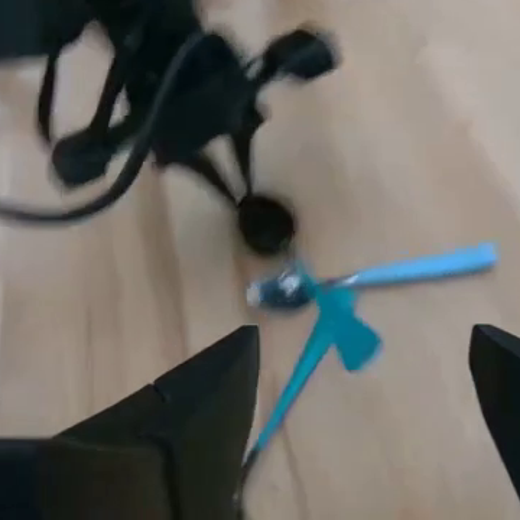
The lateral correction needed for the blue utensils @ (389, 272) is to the right.
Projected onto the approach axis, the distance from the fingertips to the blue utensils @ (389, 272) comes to 18.5 centimetres.
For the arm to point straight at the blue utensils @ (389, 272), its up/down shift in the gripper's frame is 5.6 centimetres down.
